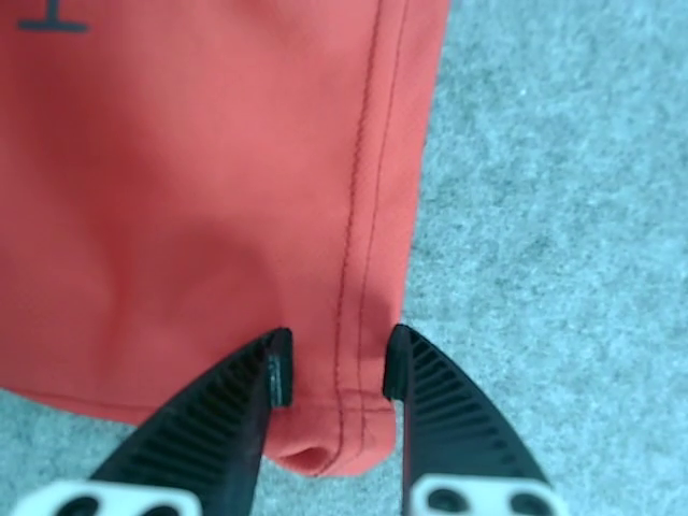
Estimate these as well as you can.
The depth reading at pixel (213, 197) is 12 cm.
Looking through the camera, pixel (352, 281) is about 13 cm away.
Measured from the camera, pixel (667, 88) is 14 cm away.
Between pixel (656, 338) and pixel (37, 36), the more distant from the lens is pixel (656, 338).
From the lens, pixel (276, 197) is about 12 cm away.
